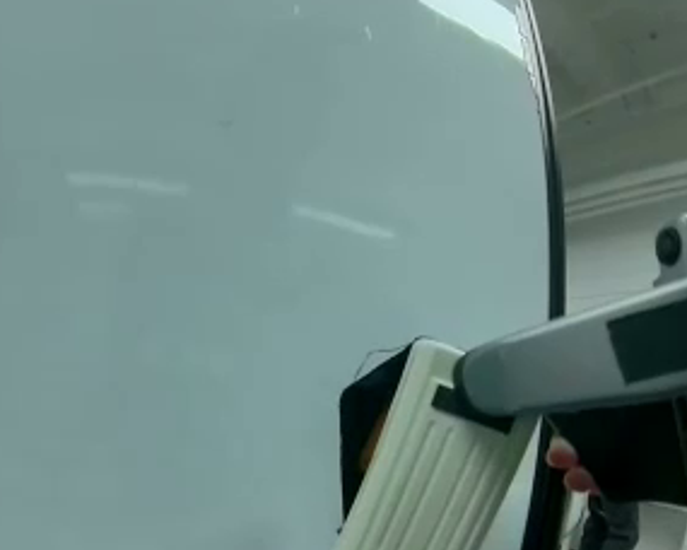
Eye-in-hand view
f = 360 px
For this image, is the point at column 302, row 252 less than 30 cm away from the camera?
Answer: yes
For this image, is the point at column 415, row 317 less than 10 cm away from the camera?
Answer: no
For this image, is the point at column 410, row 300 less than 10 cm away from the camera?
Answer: no
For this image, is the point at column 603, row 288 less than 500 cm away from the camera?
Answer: yes
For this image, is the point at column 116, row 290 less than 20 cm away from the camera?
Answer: yes
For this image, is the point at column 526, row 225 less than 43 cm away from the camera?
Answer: yes
